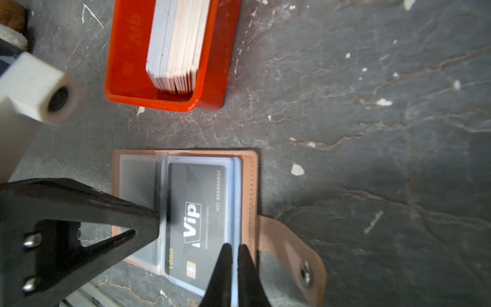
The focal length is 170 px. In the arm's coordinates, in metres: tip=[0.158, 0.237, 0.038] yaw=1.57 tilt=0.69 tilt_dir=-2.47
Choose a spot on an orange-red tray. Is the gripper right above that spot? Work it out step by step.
Orange-red tray: pixel (125, 53)
Spot straight below the gripper: (249, 236)
Gap right in the picture ~ -0.095 m
Gap up in the picture ~ 0.130 m
Picture right, in the arm's axes = (cos(yaw), sin(yaw)) = (cos(1.57), sin(1.57)) = (0.001, 1.000)
Picture up, in the arm's axes = (-sin(yaw), cos(yaw)) = (-1.000, 0.001)
Move = gap right * picture right + gap up * picture up = -0.095 * (0.001, 1.000) + 0.130 * (-1.000, 0.001) = (-0.130, -0.095) m
Target = tip + move = (0.158, 0.237) + (-0.130, -0.095) = (0.028, 0.142) m
Distance to move = sqrt((-0.130)**2 + (-0.095)**2) = 0.161 m
Lined up (within 0.02 m)? 0.161 >= 0.02, so no
